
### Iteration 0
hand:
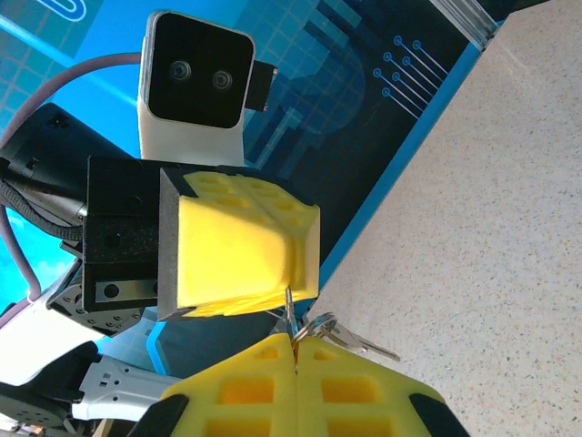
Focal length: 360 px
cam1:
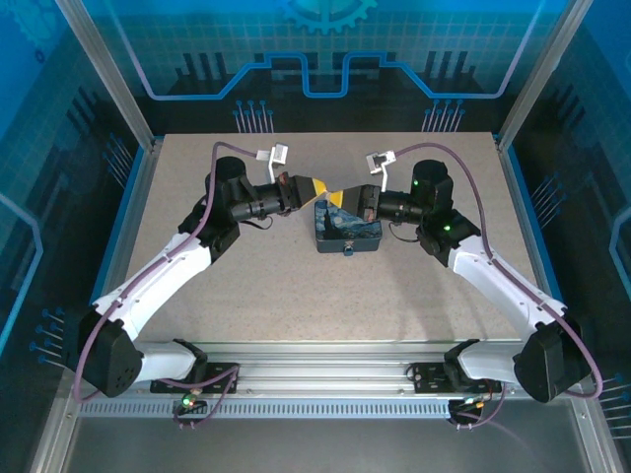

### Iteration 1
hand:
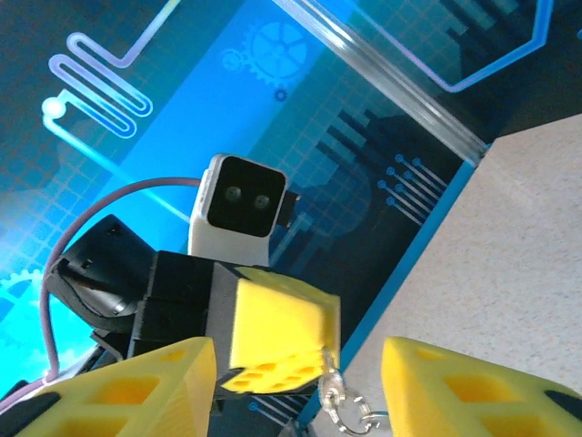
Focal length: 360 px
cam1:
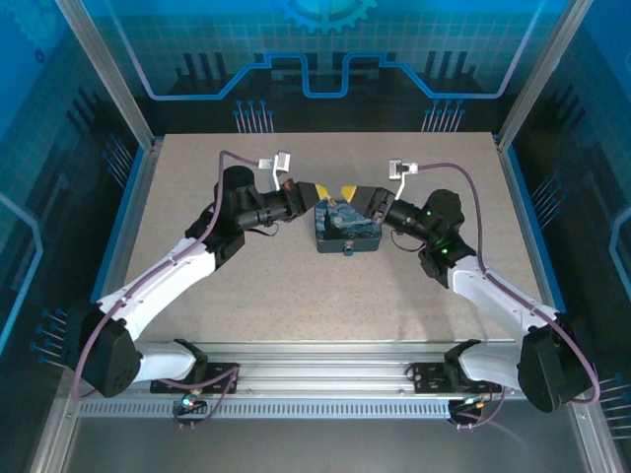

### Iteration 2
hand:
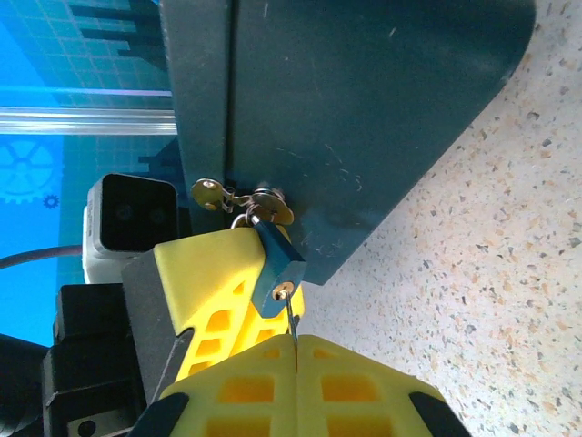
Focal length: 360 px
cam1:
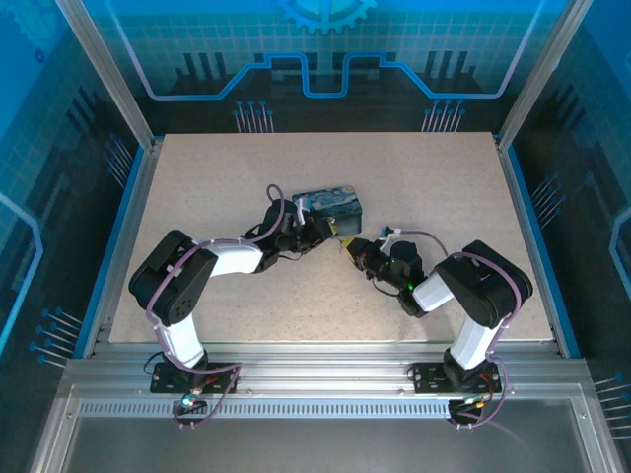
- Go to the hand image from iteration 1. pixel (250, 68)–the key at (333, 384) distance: 74.0 centimeters
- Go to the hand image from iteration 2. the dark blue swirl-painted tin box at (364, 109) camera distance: 9.1 centimeters
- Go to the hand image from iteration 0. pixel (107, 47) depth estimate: 59.7 centimeters
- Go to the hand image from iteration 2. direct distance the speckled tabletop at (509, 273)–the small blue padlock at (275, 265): 8.5 centimeters
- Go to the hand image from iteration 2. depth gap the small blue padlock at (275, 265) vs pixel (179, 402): 5.4 centimeters
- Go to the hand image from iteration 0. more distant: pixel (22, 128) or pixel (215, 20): pixel (215, 20)
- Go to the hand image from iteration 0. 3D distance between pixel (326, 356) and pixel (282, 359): 1.0 centimeters
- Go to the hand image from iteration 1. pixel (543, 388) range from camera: 6.4 centimeters
